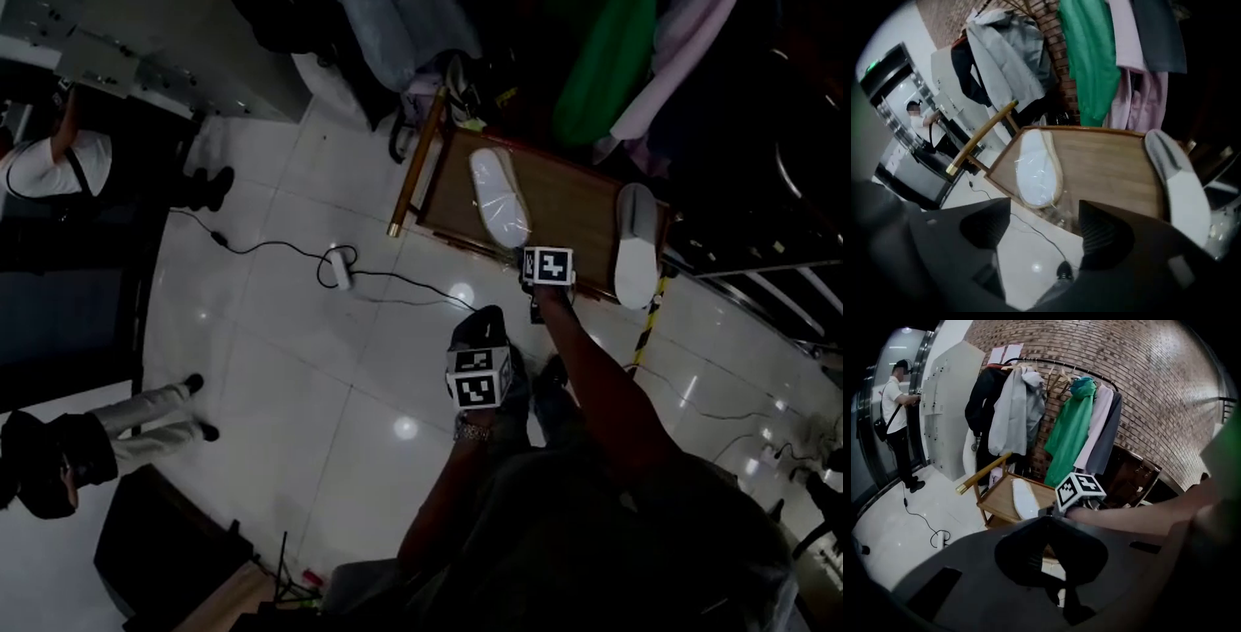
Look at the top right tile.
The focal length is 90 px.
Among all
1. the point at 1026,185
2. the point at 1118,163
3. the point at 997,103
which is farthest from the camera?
the point at 997,103

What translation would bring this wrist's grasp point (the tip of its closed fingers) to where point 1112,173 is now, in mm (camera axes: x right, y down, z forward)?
(159, -8, 79)

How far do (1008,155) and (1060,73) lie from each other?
71.4 cm

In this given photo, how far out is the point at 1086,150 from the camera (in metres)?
0.249

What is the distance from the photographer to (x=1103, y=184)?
0.593ft

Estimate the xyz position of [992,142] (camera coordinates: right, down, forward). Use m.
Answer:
(-0.907, -0.208, 1.416)

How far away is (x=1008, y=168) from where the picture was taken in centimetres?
30.5

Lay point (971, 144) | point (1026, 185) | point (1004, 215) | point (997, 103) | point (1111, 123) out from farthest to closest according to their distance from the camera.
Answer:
point (997, 103), point (1111, 123), point (971, 144), point (1026, 185), point (1004, 215)

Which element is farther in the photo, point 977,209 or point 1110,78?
point 1110,78

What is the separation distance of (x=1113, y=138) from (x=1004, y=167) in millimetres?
373

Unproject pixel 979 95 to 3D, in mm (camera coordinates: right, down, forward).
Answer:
(-464, -413, 492)

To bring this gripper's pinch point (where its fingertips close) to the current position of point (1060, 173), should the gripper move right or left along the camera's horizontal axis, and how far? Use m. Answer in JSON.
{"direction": "right", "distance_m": 0.040}

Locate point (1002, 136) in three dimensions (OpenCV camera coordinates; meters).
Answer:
(-0.462, -0.186, 0.901)

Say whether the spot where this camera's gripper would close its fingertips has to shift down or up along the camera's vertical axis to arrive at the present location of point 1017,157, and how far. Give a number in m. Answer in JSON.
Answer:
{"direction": "up", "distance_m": 0.044}

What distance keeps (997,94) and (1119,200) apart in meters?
0.638

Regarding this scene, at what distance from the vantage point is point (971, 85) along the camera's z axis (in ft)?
1.390

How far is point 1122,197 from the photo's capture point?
5.82 inches

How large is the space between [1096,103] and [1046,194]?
0.306 metres

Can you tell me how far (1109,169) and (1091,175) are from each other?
0.145 ft

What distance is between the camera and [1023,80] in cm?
42.2

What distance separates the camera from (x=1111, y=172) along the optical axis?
189mm

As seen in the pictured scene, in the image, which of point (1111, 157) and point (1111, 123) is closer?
point (1111, 157)

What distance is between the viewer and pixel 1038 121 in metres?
0.824

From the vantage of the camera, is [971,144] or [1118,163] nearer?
[1118,163]

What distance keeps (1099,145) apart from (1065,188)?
151 millimetres

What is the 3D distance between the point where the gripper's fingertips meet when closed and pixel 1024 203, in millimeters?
103

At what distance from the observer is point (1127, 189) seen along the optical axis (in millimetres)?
150
